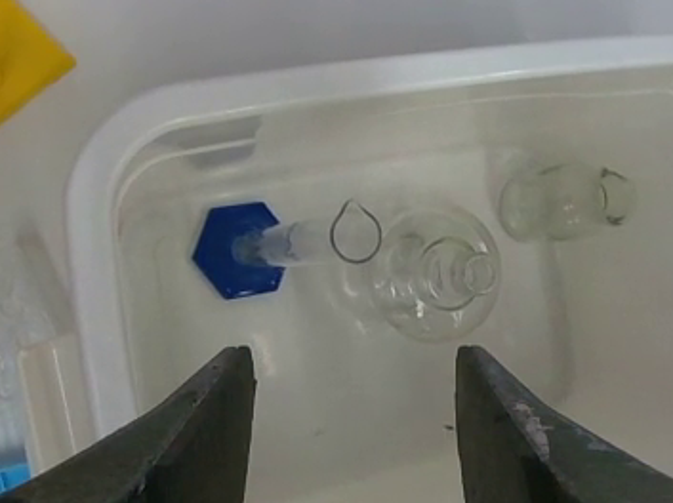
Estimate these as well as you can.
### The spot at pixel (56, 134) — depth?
39.3 centimeters

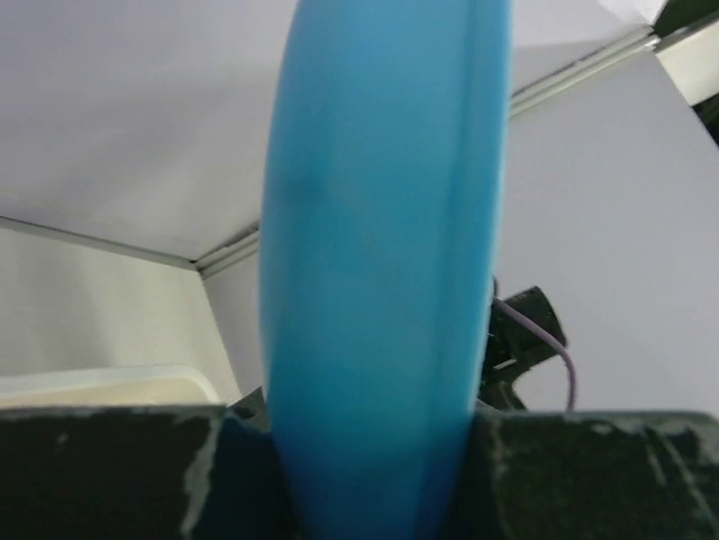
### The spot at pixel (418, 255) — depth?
6.6 centimeters

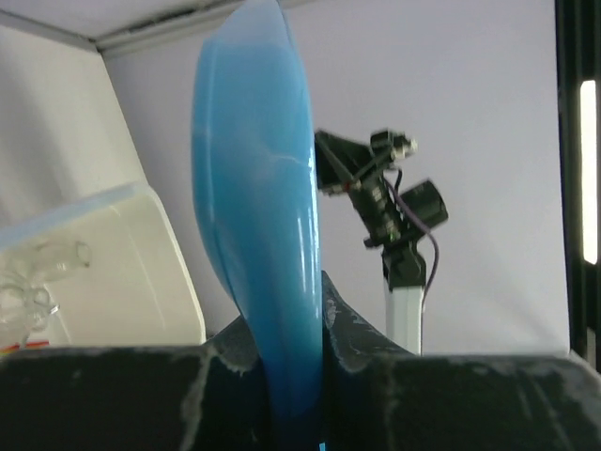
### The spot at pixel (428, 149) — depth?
83.6 centimeters

